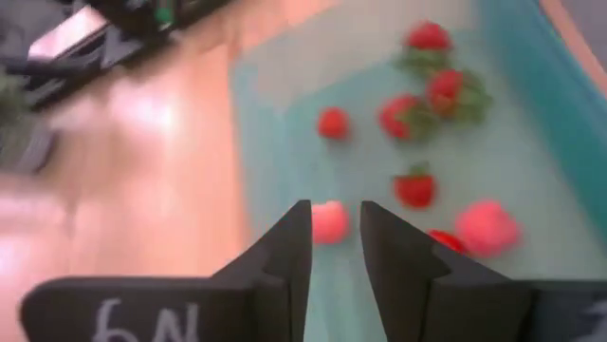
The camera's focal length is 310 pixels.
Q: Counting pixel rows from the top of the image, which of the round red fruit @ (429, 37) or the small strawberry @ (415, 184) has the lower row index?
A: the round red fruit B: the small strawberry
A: A
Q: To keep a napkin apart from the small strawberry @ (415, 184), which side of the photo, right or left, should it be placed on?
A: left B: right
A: A
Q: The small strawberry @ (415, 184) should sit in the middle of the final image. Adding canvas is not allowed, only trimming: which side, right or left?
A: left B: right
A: A
